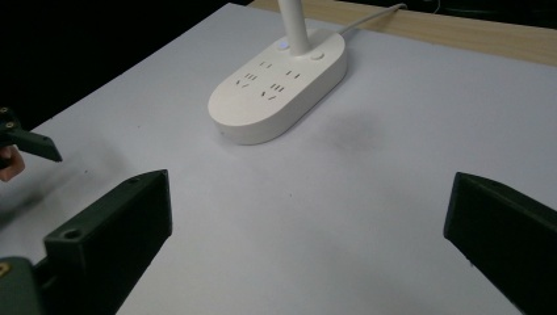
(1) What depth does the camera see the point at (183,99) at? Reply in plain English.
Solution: Around 38.9 cm.
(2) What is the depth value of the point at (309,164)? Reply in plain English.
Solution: Its depth is about 26.0 cm.
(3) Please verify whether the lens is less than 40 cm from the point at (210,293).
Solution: yep
